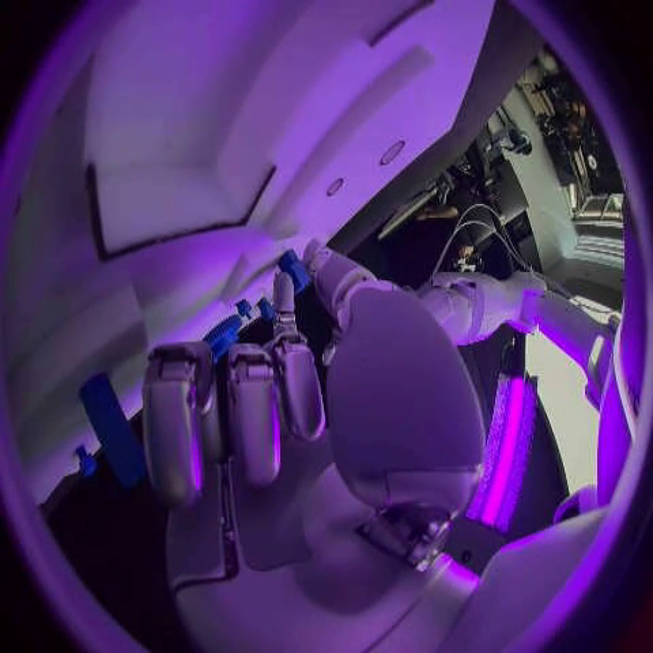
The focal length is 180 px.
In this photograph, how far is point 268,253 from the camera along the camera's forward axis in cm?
12.4

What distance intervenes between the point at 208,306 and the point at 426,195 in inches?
62.33

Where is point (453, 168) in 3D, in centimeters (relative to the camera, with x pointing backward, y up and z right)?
(-40.6, 40.2, 41.6)

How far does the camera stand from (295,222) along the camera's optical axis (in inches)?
4.28

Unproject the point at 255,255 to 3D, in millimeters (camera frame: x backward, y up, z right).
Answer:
(-113, 38, -44)

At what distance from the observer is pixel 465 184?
15.64 inches

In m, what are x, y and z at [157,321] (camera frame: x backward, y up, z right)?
(-0.081, 0.002, -0.097)

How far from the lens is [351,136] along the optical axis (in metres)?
0.068

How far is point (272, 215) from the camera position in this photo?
9.6cm

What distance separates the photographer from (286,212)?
94 mm

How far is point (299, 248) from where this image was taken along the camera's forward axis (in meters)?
0.161

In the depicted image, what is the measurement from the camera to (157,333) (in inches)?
3.53

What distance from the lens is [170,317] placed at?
9.1 cm
